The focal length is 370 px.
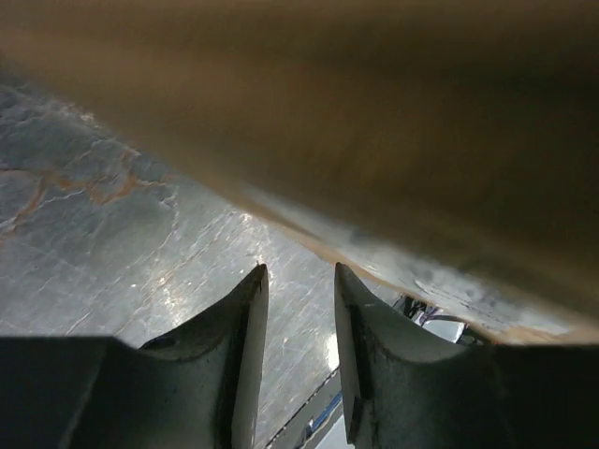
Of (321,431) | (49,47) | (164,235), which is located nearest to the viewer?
(49,47)

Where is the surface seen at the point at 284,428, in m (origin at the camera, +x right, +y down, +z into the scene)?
(-0.021, 0.196, 0.350)

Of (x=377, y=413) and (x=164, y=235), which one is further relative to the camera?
(x=164, y=235)

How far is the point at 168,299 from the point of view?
173 millimetres

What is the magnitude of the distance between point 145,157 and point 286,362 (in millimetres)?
215

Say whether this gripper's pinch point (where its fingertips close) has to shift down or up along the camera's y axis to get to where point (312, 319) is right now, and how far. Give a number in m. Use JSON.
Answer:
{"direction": "down", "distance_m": 0.057}

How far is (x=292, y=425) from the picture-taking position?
1.182 ft

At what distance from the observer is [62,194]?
0.393ft

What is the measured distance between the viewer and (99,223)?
0.437 feet

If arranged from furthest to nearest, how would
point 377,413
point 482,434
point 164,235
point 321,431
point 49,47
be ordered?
1. point 321,431
2. point 164,235
3. point 49,47
4. point 377,413
5. point 482,434

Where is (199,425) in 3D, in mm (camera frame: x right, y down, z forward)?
(-18, 34, 61)

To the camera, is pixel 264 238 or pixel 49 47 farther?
pixel 264 238

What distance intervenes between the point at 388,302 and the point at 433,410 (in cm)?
40.2

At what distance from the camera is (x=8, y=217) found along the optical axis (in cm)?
11.1

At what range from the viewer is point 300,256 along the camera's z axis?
0.805 feet

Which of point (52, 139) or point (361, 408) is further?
point (52, 139)

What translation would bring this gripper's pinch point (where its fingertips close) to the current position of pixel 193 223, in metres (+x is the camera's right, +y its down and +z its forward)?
(-0.048, -0.020, 0.017)

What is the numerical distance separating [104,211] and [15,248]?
29 mm

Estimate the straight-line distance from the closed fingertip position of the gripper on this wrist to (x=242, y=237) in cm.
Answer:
5.7

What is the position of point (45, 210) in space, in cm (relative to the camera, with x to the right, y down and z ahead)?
(-8.4, -0.5, 11.8)

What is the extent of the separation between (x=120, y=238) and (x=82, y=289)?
0.024 meters

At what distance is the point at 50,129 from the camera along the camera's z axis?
0.110 m

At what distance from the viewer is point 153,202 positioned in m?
0.147

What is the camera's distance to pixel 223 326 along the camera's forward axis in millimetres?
85

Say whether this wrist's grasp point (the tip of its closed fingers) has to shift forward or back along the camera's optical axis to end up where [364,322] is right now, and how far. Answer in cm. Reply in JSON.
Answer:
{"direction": "back", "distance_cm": 6.2}

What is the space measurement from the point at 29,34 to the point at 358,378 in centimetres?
11.6

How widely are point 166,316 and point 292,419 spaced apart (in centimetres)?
23.8
